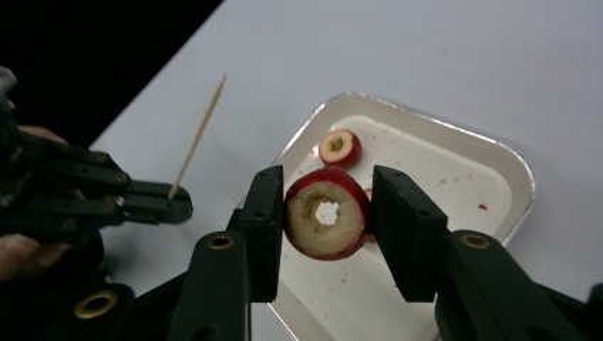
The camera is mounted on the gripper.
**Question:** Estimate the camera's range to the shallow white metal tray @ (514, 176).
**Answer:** 15.9 cm

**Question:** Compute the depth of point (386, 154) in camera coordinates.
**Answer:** 21.0 cm

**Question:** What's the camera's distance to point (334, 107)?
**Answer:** 23.9 cm

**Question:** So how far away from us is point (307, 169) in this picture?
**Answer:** 23.7 cm

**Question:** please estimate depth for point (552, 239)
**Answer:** 14.8 cm

